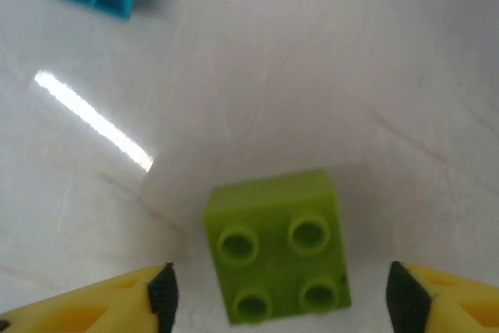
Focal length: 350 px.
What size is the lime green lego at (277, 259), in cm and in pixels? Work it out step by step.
Actual size ≈ 3.5 cm
Endpoints: (265, 179), (286, 316)
Apparent size = √((286 - 265)² + (316 - 179)²) = 139 px
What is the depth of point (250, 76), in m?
0.09
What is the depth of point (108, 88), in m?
0.09
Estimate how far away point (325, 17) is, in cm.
8.6
